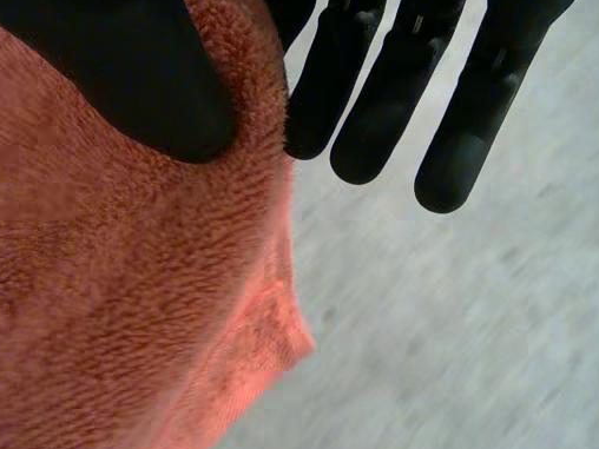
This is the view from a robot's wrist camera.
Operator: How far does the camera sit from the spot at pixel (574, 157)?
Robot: about 68.1cm
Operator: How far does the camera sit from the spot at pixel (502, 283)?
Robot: about 59.8cm
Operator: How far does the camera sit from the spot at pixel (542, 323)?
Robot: about 59.1cm
